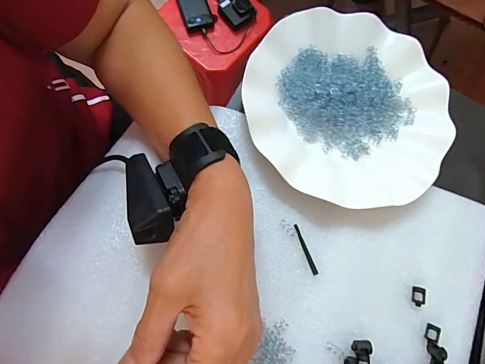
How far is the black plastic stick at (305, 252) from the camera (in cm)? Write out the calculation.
Opposite edges: (295, 223), (316, 275)
Physical size: about 4.6 cm
Size in pixels = sqrt((316 - 295)^2 + (275 - 223)^2) = 56 px
Focal length: about 340 px
Depth = focal length * physical size / size in pixels = 340 * 4.6 / 56 = 27.9 cm
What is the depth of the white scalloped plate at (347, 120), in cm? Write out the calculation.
Opposite edges: (241, 100), (448, 100)
Physical size: about 18.6 cm
Size in pixels = 448 - 241 = 207 px
Depth = focal length * physical size / size in pixels = 340 * 18.6 / 207 = 30.6 cm
